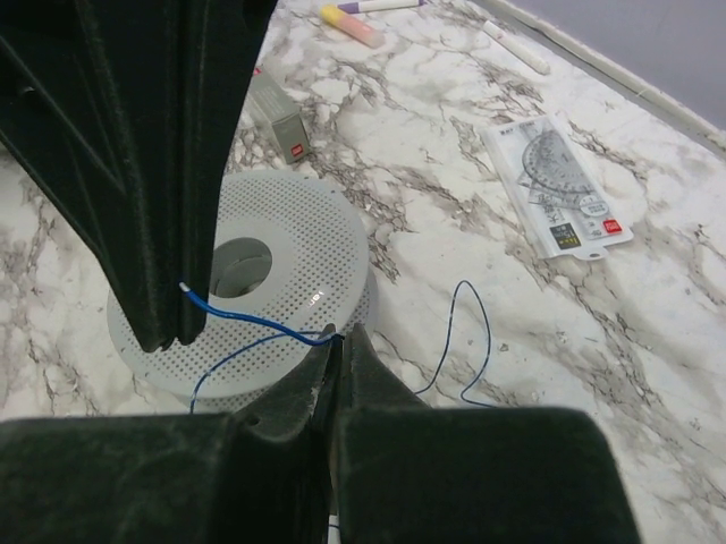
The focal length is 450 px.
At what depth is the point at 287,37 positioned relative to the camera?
2.060 ft

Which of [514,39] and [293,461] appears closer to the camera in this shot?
[293,461]

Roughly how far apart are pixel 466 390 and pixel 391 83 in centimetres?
38.5

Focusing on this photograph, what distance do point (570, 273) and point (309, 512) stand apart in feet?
1.13

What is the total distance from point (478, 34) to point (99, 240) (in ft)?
1.95

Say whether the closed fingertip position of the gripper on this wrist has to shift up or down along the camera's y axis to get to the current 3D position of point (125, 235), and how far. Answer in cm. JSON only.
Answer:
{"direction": "up", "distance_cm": 2.8}

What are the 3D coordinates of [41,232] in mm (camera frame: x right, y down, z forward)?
(-353, -46, 477)

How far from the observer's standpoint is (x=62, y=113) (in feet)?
0.31

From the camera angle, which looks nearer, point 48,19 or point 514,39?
point 48,19

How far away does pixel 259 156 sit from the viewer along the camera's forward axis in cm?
49.7

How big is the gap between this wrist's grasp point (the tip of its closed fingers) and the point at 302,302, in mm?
162

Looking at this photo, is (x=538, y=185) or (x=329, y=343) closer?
(x=329, y=343)

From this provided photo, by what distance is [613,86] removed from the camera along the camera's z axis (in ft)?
1.61

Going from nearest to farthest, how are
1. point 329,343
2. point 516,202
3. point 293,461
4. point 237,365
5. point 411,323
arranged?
point 293,461
point 329,343
point 237,365
point 411,323
point 516,202

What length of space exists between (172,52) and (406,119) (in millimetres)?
439

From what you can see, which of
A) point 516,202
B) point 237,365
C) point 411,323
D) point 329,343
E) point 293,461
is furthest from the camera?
point 516,202

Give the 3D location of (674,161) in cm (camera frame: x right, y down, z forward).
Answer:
(29.2, -10.8, 41.7)

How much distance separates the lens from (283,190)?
0.37 meters

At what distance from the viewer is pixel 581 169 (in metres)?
0.42

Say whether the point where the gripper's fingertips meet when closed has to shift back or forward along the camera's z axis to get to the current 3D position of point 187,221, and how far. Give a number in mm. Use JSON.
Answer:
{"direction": "back", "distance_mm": 50}

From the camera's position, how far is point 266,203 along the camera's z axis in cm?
36.2

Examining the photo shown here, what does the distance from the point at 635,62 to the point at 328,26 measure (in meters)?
0.40

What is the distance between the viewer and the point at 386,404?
8.0cm

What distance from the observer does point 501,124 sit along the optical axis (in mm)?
474

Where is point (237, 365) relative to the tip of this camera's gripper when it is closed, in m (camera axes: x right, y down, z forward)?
(-0.077, 0.039, 0.138)

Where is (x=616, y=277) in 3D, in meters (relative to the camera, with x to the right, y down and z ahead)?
(0.204, 0.002, 0.359)

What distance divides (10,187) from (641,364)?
2.235 feet
